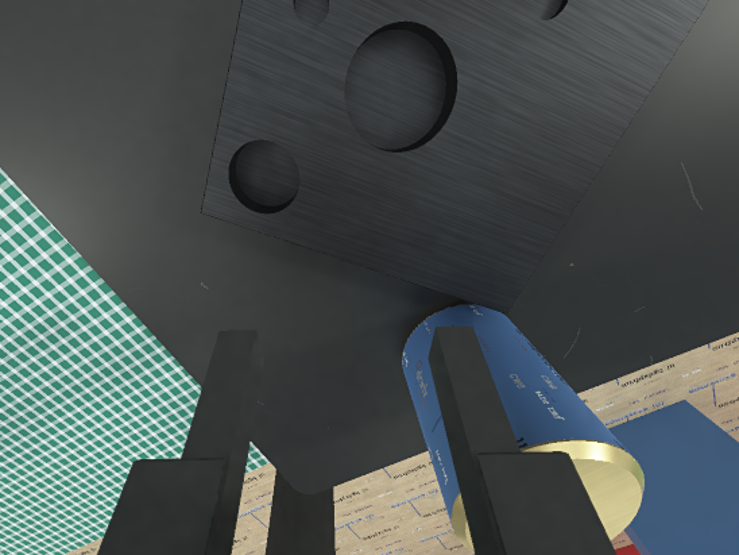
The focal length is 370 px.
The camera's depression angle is 65 deg.
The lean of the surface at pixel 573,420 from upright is 0 deg.
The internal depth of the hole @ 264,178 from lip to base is 1.6 cm.
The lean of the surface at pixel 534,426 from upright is 0 deg.
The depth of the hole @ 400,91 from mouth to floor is 1.5 cm.
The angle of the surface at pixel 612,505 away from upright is 90 deg.
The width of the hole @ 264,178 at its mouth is 3.1 cm.
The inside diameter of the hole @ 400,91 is 4.6 cm.
